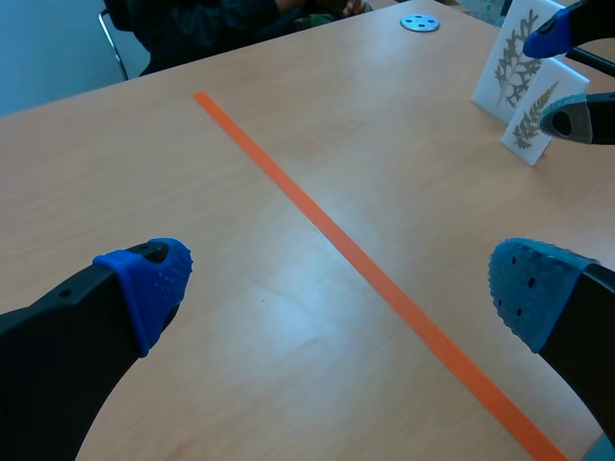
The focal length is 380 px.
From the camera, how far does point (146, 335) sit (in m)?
0.09

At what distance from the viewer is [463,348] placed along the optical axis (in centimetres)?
31.1

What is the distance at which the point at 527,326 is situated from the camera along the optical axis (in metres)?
0.10

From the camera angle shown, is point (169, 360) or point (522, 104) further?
point (522, 104)

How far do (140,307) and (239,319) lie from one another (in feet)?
0.79

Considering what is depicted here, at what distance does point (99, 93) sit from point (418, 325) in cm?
52.2

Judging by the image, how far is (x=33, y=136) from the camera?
0.47 m

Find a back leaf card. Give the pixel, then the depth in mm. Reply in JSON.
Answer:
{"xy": [514, 58], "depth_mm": 475}

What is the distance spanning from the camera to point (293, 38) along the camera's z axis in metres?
0.64

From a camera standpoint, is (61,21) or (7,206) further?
(61,21)

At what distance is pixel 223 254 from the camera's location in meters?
0.36

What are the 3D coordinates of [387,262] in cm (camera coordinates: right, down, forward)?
(7.4, 2.4, 36.3)

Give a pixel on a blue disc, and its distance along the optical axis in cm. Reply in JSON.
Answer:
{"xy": [420, 21], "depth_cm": 69.1}

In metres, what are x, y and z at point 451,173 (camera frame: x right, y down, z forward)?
(0.164, -0.076, 0.442)

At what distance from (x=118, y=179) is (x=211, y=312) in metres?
0.21

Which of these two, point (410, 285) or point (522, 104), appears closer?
point (410, 285)

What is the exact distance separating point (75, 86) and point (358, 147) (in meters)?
0.94

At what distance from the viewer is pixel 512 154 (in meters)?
0.47

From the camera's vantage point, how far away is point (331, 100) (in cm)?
52.7
